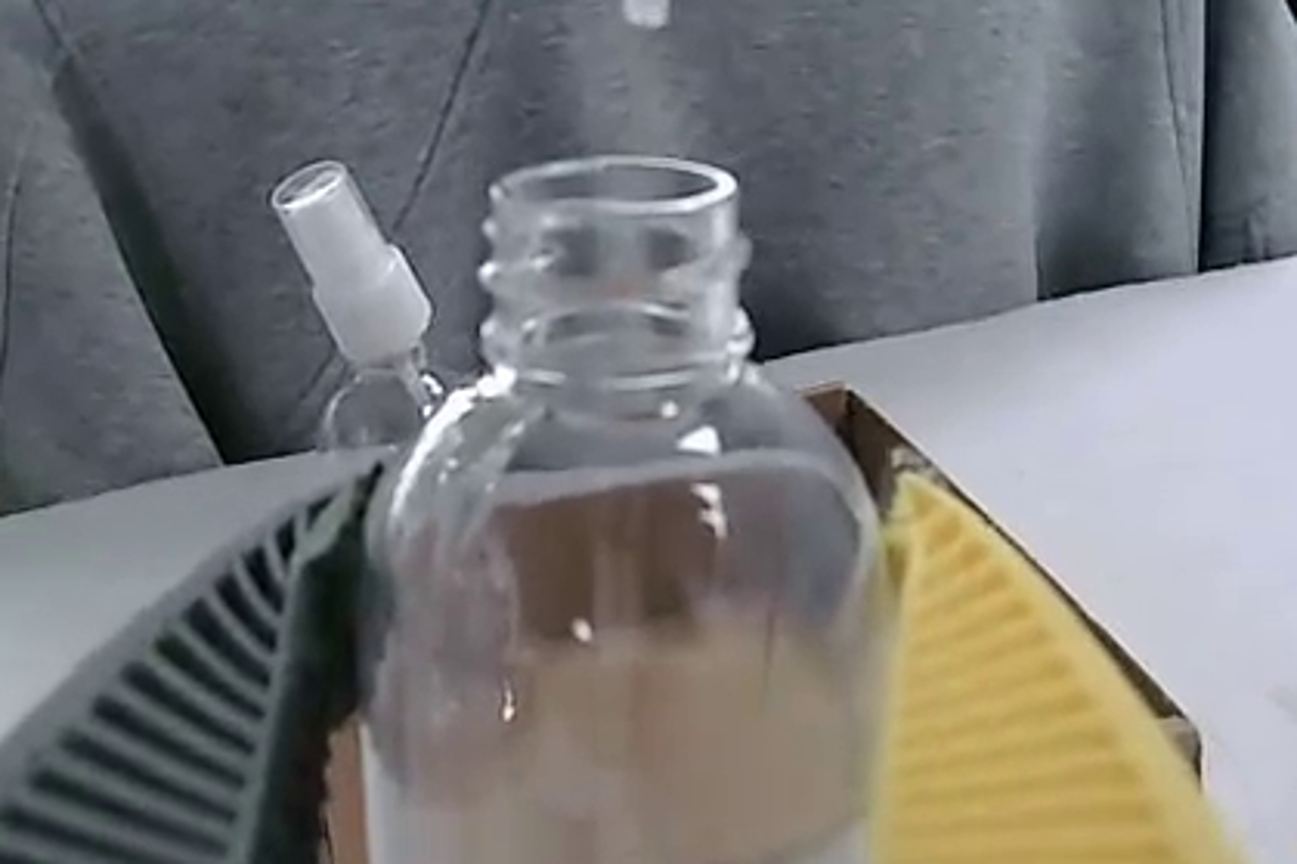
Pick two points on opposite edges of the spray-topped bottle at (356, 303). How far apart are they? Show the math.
Actual size ~ 2.3 cm
Opposite edges: (320, 311), (423, 291)
Apparent size = sqrt((423 - 320)**2 + (311 - 291)**2) = 105 px
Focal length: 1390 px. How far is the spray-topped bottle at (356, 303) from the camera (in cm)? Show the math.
Depth = focal length * actual size / apparent size = 1390 * 2.3 / 105 = 30.4 cm
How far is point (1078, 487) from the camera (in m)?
0.411
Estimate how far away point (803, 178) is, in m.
0.488
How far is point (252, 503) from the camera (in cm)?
46.2
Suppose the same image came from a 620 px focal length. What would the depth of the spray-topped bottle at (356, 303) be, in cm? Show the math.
Depth = focal length * actual size / apparent size = 620 * 2.3 / 105 = 13.6 cm
